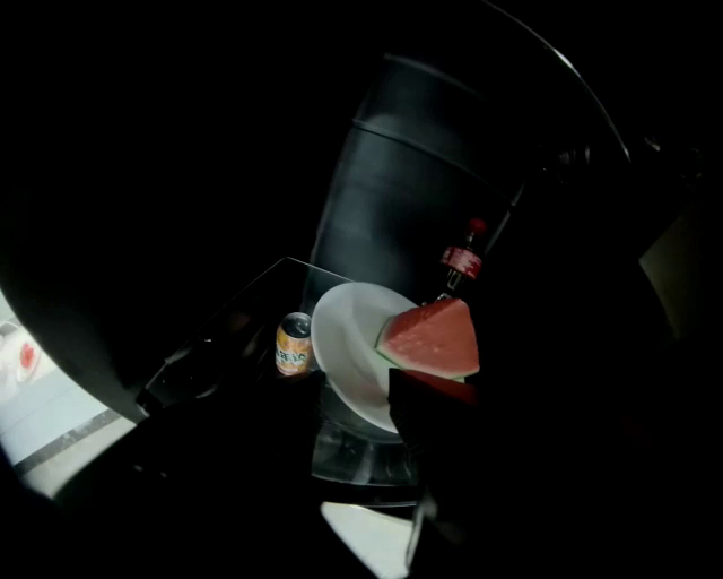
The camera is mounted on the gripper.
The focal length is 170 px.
What's the depth of the red-labelled bottle @ column 460, row 262 in this frame? Report lengths in centimeters. Just the number.
Answer:
21.2
Give the depth of the orange can @ column 294, row 345 relative to the camera. Report lengths in centimeters. Just the number.
Answer:
24.8
Tell me the distance between the red-labelled bottle @ column 460, row 262 and the orange can @ column 294, row 345. Report lengths in centimeters. Just the number.
Answer:
27.1
What is the distance between the camera and the surface at column 377, row 174? Report lengths in centimeters. Just the number.
Answer:
22.7
For my depth test, please say which of the surface at column 324, row 205 and the surface at column 401, row 328 is the farther object.
Answer:
surface at column 324, row 205
Is the surface at column 386, row 334 farther from the camera than the surface at column 388, row 198?
Answer:
No.
